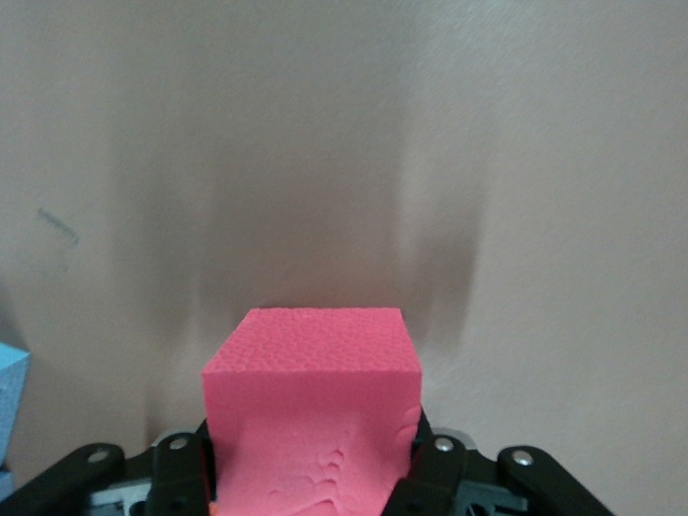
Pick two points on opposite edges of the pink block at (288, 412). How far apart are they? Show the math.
Real size ≈ 5.8 cm
Edge pixels: (206, 412), (419, 412)
Size in the image = 419 - 206 = 213 px
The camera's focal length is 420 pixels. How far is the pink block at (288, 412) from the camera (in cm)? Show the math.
Depth = focal length * real size / size in the image = 420 * 5.8 / 213 = 11.4 cm
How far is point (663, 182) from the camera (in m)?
0.156
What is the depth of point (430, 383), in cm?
17.4
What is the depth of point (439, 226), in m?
0.163
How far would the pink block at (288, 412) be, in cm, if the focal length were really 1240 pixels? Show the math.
Depth = focal length * real size / size in the image = 1240 * 5.8 / 213 = 33.8 cm
